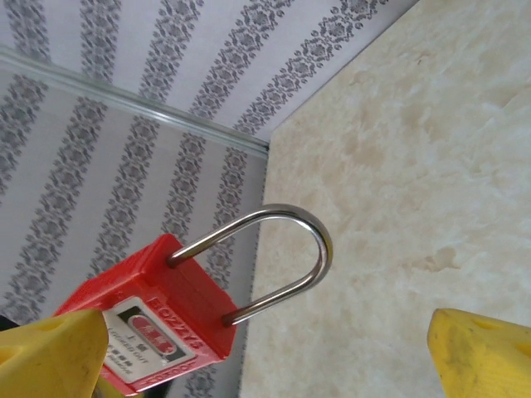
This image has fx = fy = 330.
Q: If the image were rotated 180 degrees, which side would the red padlock be on, right or left?
A: Right.
Q: Dragging a cursor across the photo from the left edge to the right edge, which would it pass first, the thin shackle or the red padlock?
A: The red padlock.
